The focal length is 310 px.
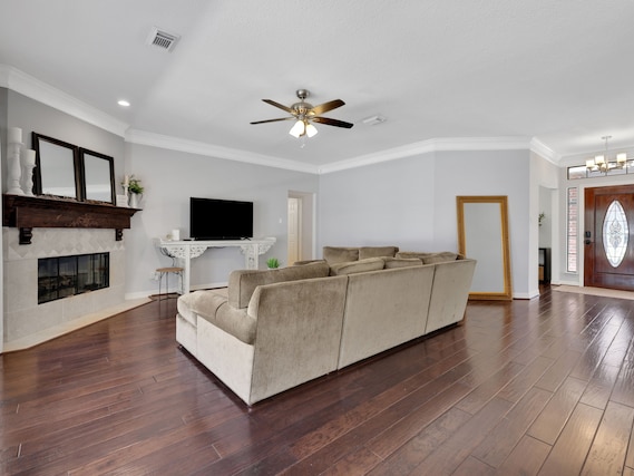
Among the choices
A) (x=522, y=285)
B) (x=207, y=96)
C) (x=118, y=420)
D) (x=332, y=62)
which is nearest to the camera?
(x=118, y=420)

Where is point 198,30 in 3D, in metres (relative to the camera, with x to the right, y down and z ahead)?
(-0.94, -1.64, 2.46)

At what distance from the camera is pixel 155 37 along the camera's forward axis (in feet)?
8.26

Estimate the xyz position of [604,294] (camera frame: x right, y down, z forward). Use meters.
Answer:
(5.07, 1.00, 5.61)

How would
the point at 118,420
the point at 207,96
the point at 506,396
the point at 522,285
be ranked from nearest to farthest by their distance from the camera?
the point at 118,420, the point at 506,396, the point at 207,96, the point at 522,285

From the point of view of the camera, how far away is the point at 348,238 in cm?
698

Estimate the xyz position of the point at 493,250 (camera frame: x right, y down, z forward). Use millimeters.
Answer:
(3039, 211, 5462)

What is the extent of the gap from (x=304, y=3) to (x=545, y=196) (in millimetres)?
7150

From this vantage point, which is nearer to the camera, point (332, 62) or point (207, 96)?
point (332, 62)

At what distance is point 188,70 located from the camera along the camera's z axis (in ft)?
10.1

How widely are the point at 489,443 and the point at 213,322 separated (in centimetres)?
187

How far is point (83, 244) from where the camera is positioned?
3.91m

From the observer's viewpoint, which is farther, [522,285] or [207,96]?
[522,285]

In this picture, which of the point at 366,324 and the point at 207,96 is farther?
the point at 207,96

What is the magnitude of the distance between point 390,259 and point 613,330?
284 centimetres

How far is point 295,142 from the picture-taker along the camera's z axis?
5517mm

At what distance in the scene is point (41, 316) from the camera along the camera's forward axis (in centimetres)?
337

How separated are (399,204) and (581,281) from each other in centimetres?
407

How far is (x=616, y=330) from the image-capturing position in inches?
144

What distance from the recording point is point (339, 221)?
7.17m

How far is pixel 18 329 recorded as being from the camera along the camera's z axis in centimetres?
313

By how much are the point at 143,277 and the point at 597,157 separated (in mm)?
7761

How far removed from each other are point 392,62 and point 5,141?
12.7 feet
